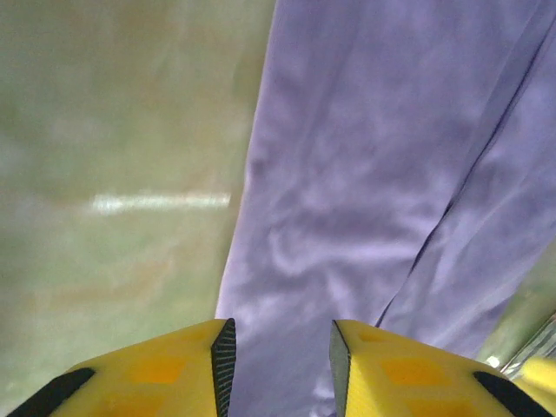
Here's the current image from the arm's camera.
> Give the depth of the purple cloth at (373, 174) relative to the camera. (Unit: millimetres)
161 millimetres.
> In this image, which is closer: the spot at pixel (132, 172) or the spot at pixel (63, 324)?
The spot at pixel (132, 172).
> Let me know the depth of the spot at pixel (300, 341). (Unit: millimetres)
207 millimetres.
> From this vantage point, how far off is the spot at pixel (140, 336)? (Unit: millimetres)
167 millimetres.
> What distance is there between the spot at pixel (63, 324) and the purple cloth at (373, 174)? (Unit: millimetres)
157 millimetres.
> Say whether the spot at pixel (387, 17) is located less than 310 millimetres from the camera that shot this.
Yes.
